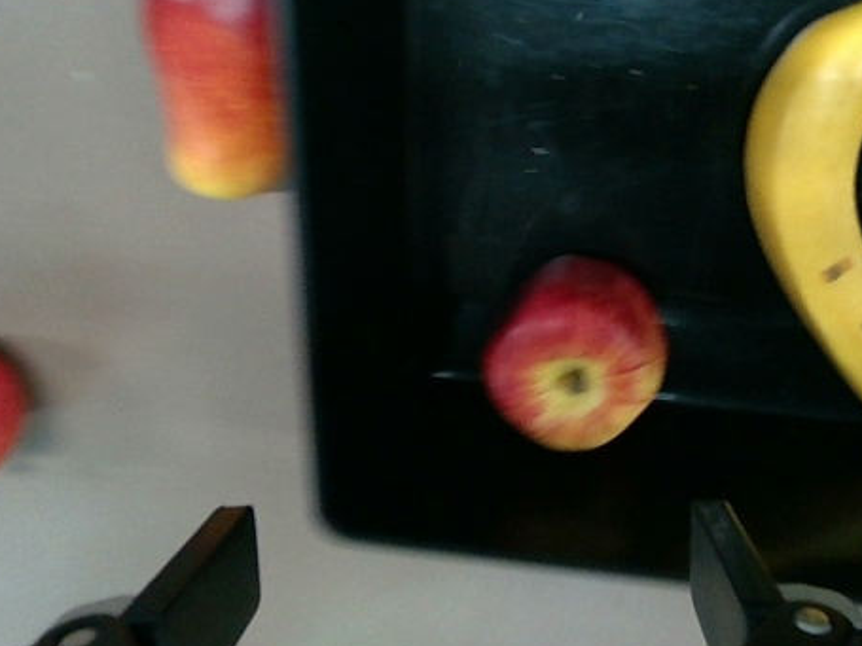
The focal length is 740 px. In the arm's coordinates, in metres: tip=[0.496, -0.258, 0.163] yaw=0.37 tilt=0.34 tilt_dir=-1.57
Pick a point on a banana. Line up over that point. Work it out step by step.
Banana: pixel (825, 89)
Going straight down, the gripper lands at: (539, 269)
Offset right in the image ≈ 0.099 m
Offset up in the image ≈ 0.070 m
Image right, in the arm's axes = (cos(yaw), sin(yaw)) = (cos(0.37), sin(0.37)) = (0.932, 0.362)
Image up, in the arm's axes = (-sin(yaw), cos(yaw)) = (-0.362, 0.932)
Move = offset right × image right + offset up × image up = 0.099 × (0.932, 0.362) + 0.070 × (-0.362, 0.932) = (0.067, 0.101) m
New position = tip + move = (0.496, -0.258) + (0.067, 0.101) = (0.563, -0.157) m
Distance to move = √(0.067² + 0.101²) = 0.121 m
Already lined up (within 0.02 m)? 0.121 ≥ 0.02, so no
